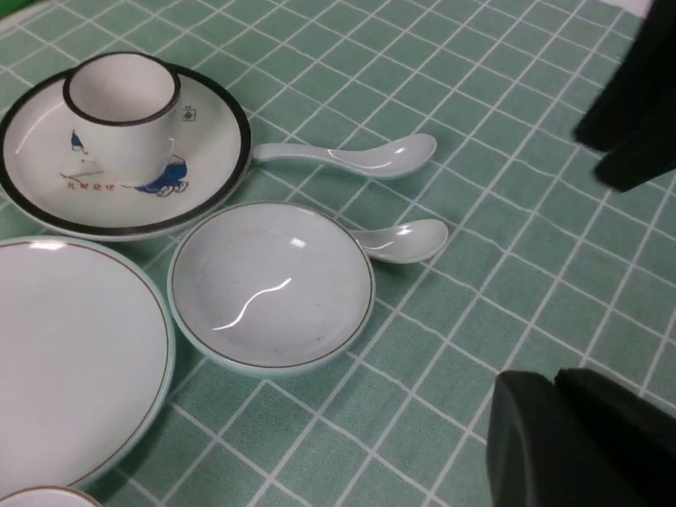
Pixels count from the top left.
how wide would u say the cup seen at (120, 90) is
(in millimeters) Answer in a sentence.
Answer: For the cup seen at (120, 90), the width is 66 millimeters.
